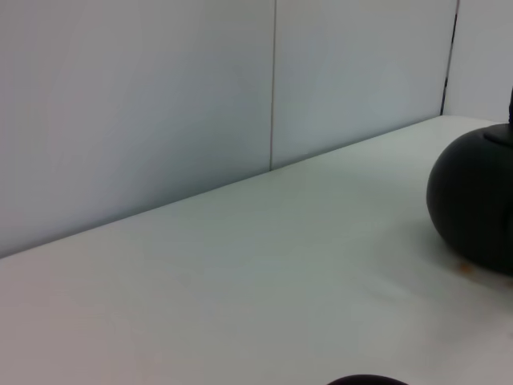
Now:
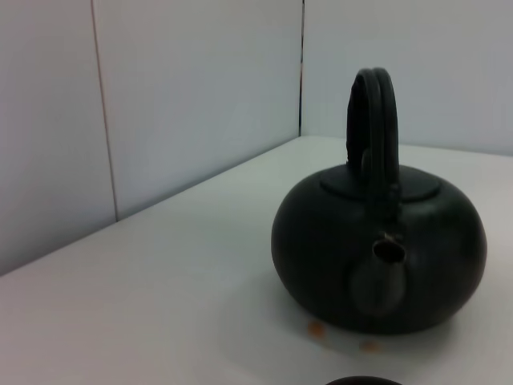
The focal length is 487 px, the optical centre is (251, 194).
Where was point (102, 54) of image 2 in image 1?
[279, 20]
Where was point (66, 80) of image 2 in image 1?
[250, 40]
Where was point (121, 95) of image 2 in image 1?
[289, 57]
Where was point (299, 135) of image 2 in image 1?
[441, 114]
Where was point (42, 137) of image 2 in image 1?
[226, 88]
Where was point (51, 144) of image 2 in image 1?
[232, 95]
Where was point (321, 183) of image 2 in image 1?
[485, 135]
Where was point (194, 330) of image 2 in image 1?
[350, 254]
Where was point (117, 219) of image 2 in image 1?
[271, 169]
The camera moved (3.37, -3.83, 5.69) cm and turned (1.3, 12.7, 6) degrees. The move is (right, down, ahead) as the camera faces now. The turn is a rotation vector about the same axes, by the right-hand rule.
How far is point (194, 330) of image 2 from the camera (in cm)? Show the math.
Same point in image 1: (350, 254)
Lens distortion: small
Without the rotation = (350, 254) rotated by (-1.3, -12.7, -6) degrees = (247, 259)
Parallax in y = 259 − 330 = -71 px
Pixels from centre = 259 − 194 = 65 px
Depth = (focal length × move down − pixels from centre × move ahead) / parallax = (487 × (-3.83) − 65 × 5.69) / (-71) = (-1865.21 − 369.85) / (-71) = -2235.06 / (-71) = 31.5 cm
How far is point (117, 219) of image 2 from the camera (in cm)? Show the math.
Same point in image 1: (271, 169)
Lens distortion: small
Without the rotation = (271, 169) rotated by (-1.3, -12.7, -6) degrees = (160, 184)
Parallax in x = 160 − 117 = 43 px
Pixels from centre = 160 − 251 = -91 px
Depth = (focal length × move right − pixels from centre × move ahead) / parallax = (487 × 3.37 − (-91) × 5.69) / 43 = (1641.19 − (-517.79)) / 43 = 2158.98 / 43 = 50.2 cm
